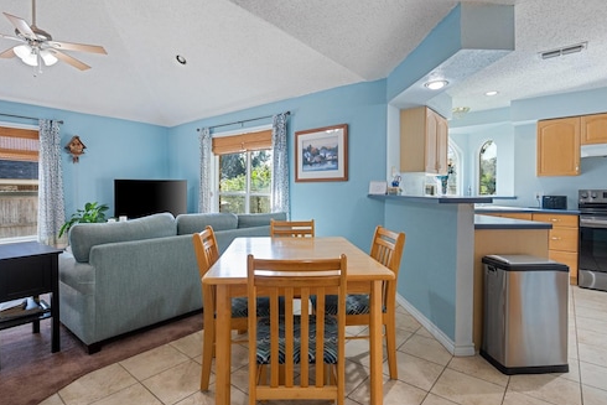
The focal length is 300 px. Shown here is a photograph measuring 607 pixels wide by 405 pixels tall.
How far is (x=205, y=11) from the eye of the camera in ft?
10.6

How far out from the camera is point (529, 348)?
1943mm

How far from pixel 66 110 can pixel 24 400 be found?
489cm

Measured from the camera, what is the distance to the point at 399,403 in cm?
171

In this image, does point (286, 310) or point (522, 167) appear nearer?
point (286, 310)

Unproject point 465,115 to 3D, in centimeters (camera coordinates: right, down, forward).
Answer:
(268, -144, 494)

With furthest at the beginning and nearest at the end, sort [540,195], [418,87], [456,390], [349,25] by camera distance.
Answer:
[540,195]
[418,87]
[349,25]
[456,390]

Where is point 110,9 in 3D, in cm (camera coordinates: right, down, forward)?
(-241, -243, 378)

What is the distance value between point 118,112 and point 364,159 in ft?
15.4

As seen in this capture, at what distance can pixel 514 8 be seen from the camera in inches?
79.9

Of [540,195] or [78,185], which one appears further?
[78,185]

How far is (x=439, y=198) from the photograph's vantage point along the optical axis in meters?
2.12

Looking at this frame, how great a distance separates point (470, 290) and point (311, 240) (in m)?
1.19

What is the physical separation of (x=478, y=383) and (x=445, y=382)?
199 mm

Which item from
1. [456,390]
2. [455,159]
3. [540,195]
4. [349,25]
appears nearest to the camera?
[456,390]

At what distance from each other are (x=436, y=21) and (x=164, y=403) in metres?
3.08

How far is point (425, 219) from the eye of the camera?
8.42ft

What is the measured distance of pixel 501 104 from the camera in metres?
4.46

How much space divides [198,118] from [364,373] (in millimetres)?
5265

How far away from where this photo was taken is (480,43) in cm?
198

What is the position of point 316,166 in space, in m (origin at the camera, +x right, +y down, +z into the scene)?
(0.18, -0.49, 4.10)

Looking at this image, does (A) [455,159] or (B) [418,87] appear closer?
(B) [418,87]

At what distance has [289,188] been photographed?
4422 mm
